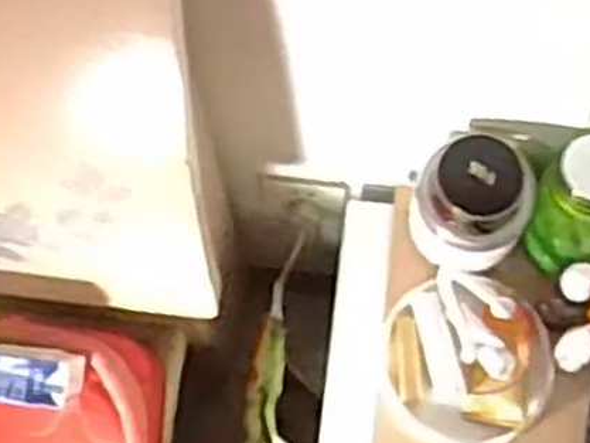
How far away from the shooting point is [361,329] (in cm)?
96.7

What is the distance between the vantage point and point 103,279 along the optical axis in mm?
915

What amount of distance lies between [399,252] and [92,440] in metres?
0.313

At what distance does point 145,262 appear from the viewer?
2.985ft

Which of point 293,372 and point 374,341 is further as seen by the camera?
point 293,372

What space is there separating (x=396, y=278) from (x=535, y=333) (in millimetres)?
129

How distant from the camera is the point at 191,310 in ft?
3.031

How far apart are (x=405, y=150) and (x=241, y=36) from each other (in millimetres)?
327

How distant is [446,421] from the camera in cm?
91.8

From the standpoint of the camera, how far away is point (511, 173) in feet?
2.815

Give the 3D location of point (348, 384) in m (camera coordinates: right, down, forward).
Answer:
(0.048, 0.144, 0.957)

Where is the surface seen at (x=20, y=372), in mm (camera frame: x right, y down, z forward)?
(-223, 122, 871)

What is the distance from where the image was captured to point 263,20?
766 millimetres

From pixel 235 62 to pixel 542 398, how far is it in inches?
15.16

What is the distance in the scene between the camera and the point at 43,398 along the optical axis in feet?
2.854

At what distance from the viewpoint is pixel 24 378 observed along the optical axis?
2.852 ft

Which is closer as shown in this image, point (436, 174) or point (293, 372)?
point (436, 174)

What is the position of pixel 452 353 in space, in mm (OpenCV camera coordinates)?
(135, 112, 922)

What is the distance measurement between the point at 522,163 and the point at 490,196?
0.038 meters

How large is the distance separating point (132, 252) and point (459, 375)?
29.9 centimetres
